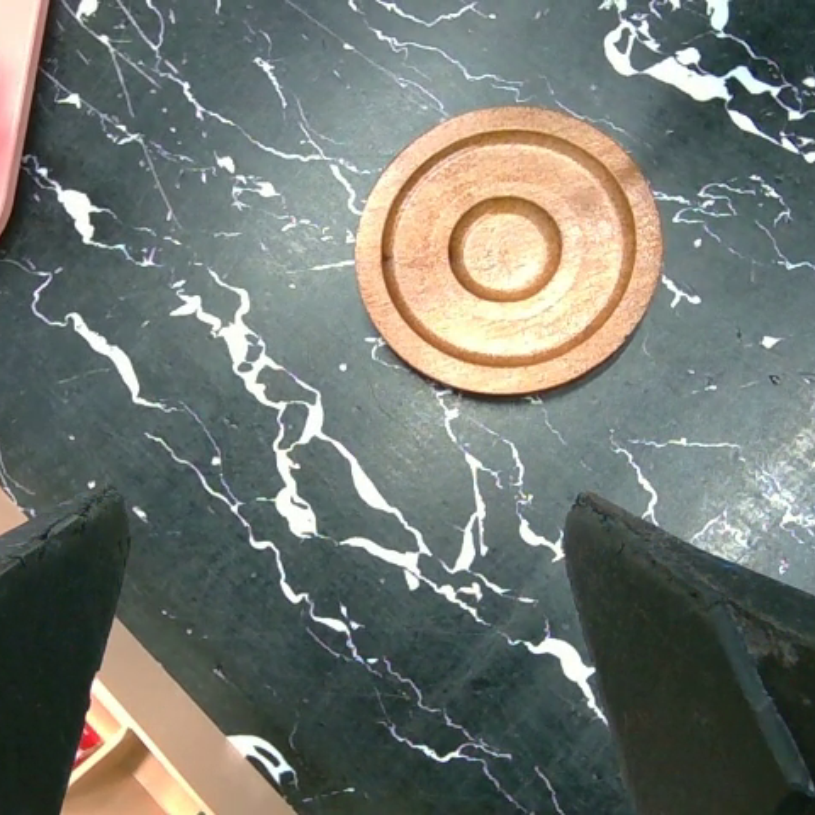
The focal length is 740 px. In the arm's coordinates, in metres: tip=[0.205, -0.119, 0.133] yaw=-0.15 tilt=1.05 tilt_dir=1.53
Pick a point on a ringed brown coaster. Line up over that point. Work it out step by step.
Ringed brown coaster: pixel (510, 236)
Going straight down, the gripper lands at: (406, 516)
Error right in the image ≈ 0.040 m
Error up in the image ≈ 0.102 m
Image right, in the arm's axes = (cos(yaw), sin(yaw)) = (cos(-0.15), sin(-0.15)) = (0.989, -0.149)
Image up, in the arm's axes = (-sin(yaw), cos(yaw)) = (0.149, 0.989)
Move = error right × image right + error up × image up = 0.040 × (0.989, -0.149) + 0.102 × (0.149, 0.989) = (0.055, 0.095) m
Target = tip + move = (0.205, -0.119) + (0.055, 0.095) = (0.260, -0.024) m
Distance to move = √(0.055² + 0.095²) = 0.110 m
Lined up to begin with (within 0.02 m)? 0.110 ≥ 0.02, so no
